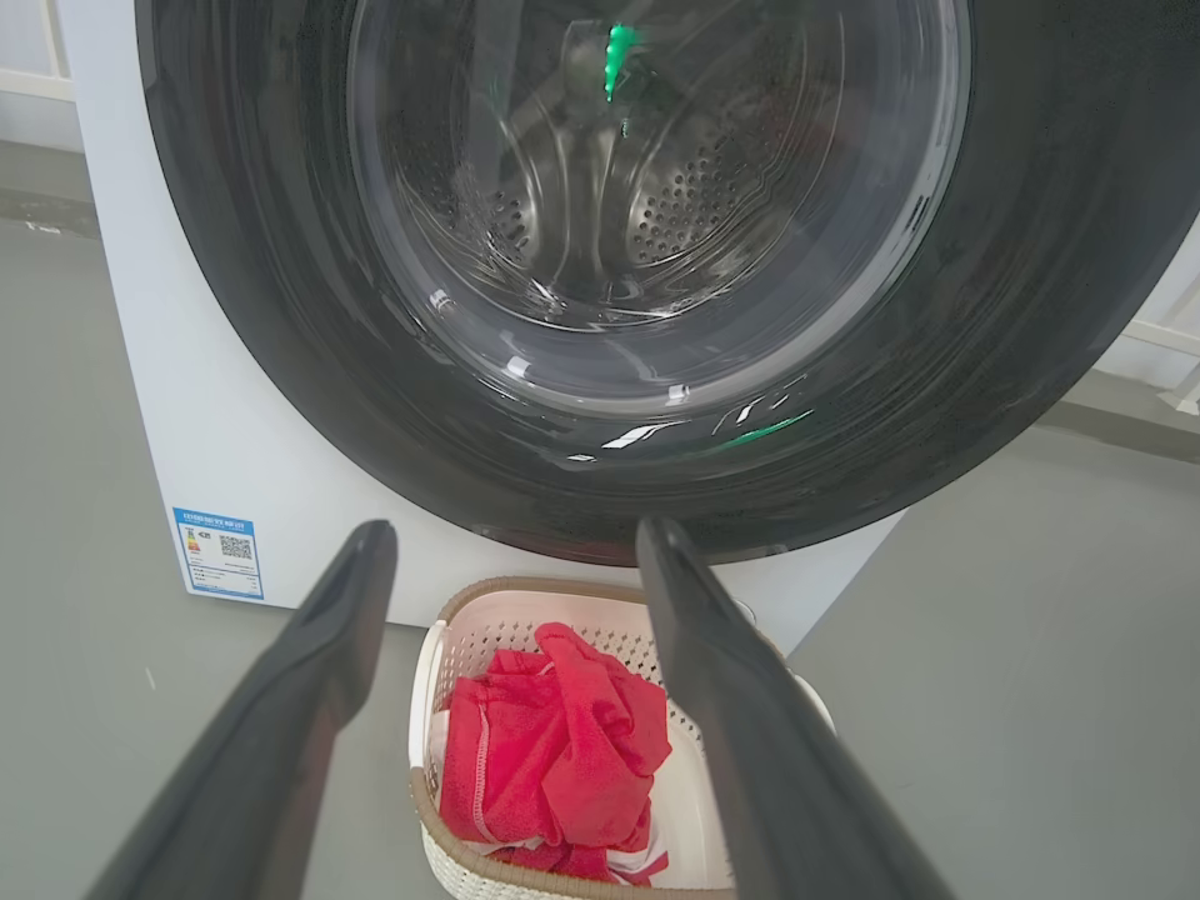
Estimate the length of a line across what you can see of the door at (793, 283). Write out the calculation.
True span ≈ 50.3 cm
Opposite edges: (208, 283), (1155, 283)
Apparent span = 1155 - 208 = 947 px
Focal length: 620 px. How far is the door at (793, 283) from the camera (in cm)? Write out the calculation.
Depth = focal length × true span / apparent span = 620 × 50.3 / 947 = 32.9 cm
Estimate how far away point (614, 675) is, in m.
0.438
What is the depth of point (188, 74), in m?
0.312
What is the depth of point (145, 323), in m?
0.436
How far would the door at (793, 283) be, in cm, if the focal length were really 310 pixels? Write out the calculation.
Depth = focal length × true span / apparent span = 310 × 50.3 / 947 = 16.5 cm
